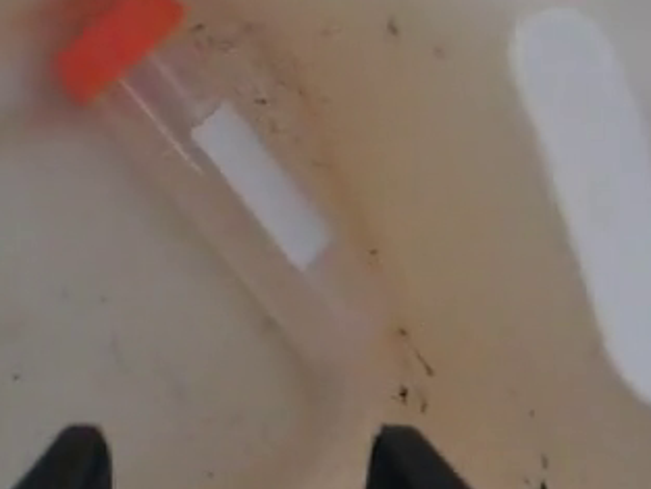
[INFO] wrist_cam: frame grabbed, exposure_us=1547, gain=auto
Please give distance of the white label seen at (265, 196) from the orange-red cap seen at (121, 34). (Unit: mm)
57

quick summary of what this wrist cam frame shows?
A blurry view of a clear tube with an orange-red cap and a white label lying on a beige, speckled surface, with a white elongated object to the right and two dark gripper tips at the bottom.

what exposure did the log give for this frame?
1547 µs

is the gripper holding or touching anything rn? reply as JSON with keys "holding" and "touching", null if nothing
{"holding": null, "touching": null}

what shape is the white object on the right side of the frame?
It's a long, straight-sided strip with a rounded end.

